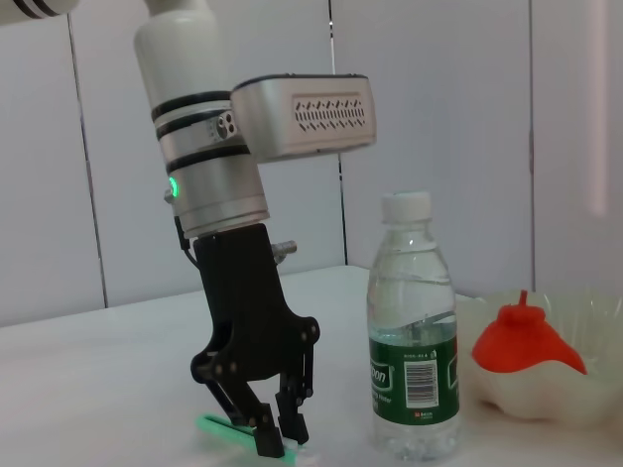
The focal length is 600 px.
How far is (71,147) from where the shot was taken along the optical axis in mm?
839

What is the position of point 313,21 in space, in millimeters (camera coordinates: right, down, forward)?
(4, -337, 959)

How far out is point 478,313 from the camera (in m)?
0.569

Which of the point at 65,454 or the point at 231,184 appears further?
the point at 65,454

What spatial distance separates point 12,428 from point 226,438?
0.622ft

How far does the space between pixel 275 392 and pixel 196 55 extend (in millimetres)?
306

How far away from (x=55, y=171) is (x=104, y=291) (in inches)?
7.26

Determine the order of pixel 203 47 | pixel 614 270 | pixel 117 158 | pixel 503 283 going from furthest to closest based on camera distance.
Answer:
pixel 117 158, pixel 503 283, pixel 614 270, pixel 203 47

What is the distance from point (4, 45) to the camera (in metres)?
0.789

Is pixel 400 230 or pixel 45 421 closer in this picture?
pixel 400 230

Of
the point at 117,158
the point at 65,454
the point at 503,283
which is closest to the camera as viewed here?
the point at 65,454

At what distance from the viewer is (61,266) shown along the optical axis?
853 mm

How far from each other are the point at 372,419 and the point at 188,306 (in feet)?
1.431

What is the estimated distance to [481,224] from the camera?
0.764 metres

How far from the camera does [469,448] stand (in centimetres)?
41.4

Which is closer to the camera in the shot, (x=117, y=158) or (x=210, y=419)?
(x=210, y=419)

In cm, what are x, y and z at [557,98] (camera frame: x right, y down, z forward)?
(26.0, -14.3, 63.9)

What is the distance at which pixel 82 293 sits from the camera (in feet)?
2.854

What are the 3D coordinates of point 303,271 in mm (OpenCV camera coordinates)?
(-14, 64, 1011)

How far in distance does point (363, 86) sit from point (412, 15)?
1.640 feet

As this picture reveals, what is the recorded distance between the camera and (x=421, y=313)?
383mm

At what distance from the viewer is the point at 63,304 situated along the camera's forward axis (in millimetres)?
861

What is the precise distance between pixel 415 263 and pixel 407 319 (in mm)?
37
